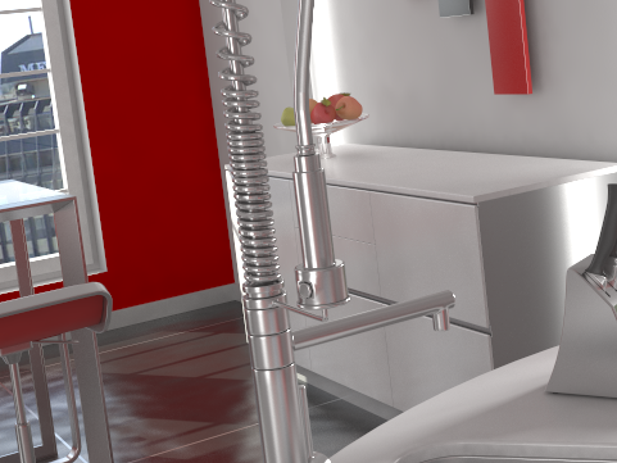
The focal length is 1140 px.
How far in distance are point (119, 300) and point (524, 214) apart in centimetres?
308

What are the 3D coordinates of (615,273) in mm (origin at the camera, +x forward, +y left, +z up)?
(1528, -415, -58)

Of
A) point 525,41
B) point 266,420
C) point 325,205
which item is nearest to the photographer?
point 325,205

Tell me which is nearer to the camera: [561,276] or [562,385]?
[562,385]

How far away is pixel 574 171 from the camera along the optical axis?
354 centimetres

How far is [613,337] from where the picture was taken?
4.93 ft

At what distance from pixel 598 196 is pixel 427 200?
0.54 m

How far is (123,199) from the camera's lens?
5.93 metres

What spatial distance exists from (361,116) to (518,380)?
312cm

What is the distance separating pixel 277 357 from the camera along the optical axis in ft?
3.45

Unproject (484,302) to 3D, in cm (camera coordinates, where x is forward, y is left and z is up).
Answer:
(335, -52, -21)

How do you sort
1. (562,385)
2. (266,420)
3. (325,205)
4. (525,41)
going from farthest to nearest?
(525,41)
(562,385)
(266,420)
(325,205)

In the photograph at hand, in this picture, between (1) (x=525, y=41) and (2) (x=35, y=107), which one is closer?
(1) (x=525, y=41)

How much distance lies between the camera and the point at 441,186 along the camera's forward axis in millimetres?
3551

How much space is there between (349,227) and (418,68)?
976 millimetres

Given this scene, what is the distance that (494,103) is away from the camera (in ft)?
13.9

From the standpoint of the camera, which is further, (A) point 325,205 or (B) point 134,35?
(B) point 134,35

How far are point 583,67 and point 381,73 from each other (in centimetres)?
131

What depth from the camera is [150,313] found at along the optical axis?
6.04m

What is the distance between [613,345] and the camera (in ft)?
4.93

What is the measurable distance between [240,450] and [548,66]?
1.71 metres

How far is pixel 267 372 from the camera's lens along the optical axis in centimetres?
105

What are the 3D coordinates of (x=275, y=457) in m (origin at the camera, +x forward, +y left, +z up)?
(1.07, 0.03, -0.21)
